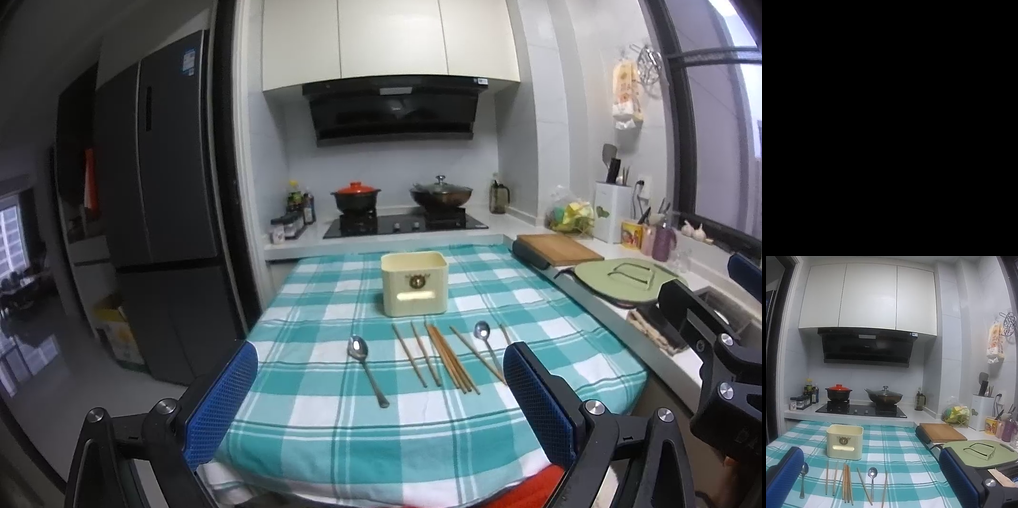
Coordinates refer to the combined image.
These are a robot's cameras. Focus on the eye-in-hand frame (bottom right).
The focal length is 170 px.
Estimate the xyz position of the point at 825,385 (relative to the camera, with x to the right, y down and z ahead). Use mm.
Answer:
(-709, 34, 1669)

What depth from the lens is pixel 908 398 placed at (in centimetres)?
178.7

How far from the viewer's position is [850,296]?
130.9 cm

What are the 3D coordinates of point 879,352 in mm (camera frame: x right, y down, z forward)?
(-115, -287, 1592)

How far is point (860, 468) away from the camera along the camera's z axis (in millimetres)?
590

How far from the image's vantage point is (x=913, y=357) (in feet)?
5.853

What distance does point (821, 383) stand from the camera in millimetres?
1660

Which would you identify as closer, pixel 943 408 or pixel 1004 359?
pixel 1004 359

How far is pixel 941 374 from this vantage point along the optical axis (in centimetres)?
131.7

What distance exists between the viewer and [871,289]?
1331 millimetres

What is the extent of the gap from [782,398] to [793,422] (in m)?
0.217

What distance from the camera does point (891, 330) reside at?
137.2 cm

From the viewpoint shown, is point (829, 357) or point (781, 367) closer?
point (781, 367)

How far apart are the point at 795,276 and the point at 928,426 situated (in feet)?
5.131

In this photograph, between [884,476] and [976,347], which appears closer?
[884,476]

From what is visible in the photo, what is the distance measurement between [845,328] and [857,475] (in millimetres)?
1163

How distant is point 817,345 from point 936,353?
1242 mm

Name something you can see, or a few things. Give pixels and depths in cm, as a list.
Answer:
- cream utensil box [845,441]: 64.2 cm
